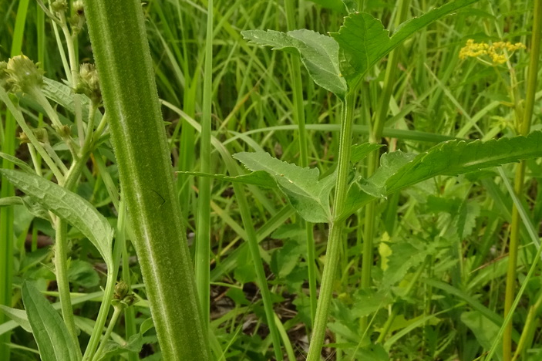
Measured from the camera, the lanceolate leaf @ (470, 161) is 37.0 cm away.
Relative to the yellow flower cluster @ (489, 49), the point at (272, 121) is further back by 26.1 cm.
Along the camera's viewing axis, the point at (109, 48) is 31.3 cm out.
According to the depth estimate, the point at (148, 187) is 32.7 cm from the camera.
